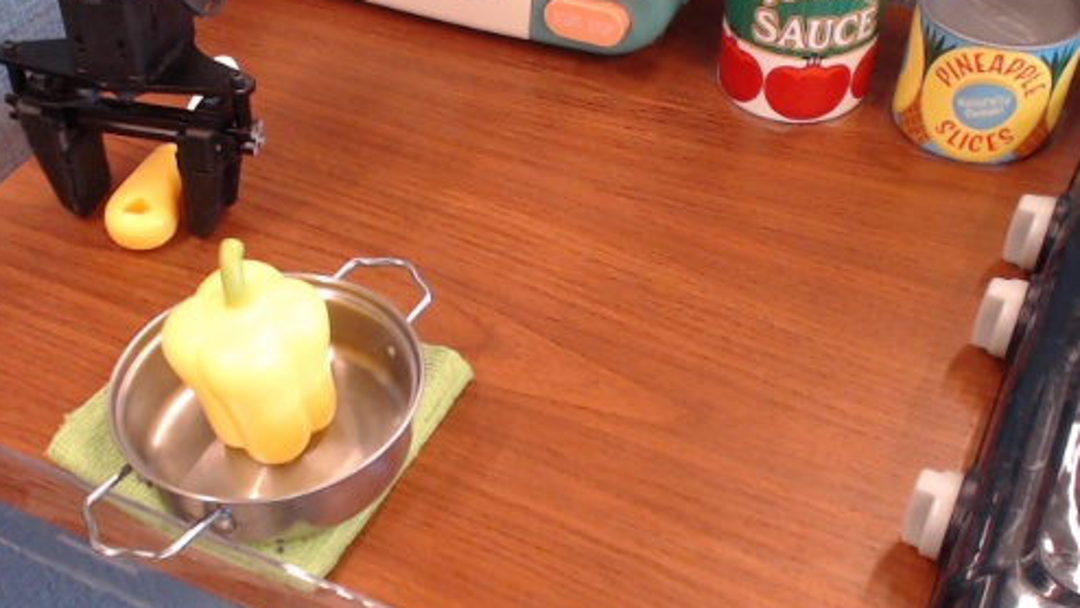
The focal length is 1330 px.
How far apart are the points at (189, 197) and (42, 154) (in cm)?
6.0
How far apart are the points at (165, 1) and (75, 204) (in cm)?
9.4
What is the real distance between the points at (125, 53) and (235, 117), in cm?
4.4
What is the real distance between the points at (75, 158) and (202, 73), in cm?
7.1
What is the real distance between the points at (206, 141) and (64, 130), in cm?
6.4
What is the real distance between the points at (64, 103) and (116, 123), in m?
0.021
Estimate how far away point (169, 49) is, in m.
0.496
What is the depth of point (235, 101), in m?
0.486
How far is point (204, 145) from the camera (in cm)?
48.8
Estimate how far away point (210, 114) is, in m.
0.489
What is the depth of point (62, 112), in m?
0.505
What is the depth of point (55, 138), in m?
0.504
